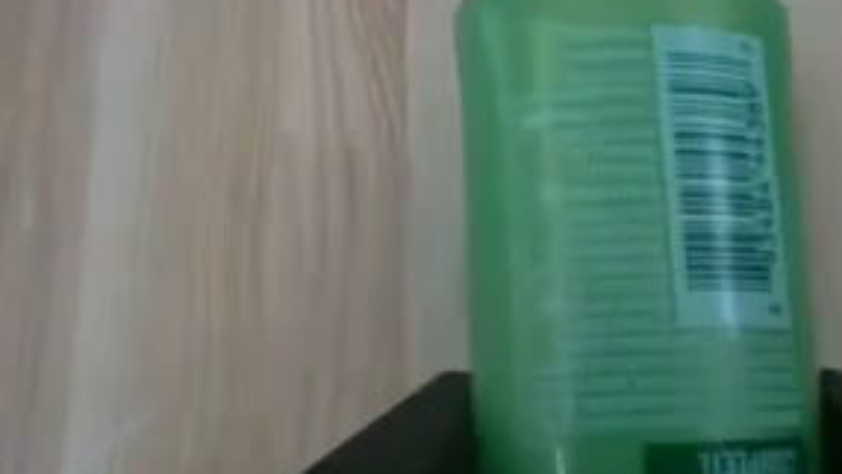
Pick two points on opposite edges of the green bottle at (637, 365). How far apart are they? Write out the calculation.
True size ≈ 3.2 cm
Opposite edges: (475, 370), (810, 361)
Size in the image = √((810 - 475)² + (370 - 361)²) = 335 px
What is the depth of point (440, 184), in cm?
11.5
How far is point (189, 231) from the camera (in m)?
0.117
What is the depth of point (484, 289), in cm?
9.2
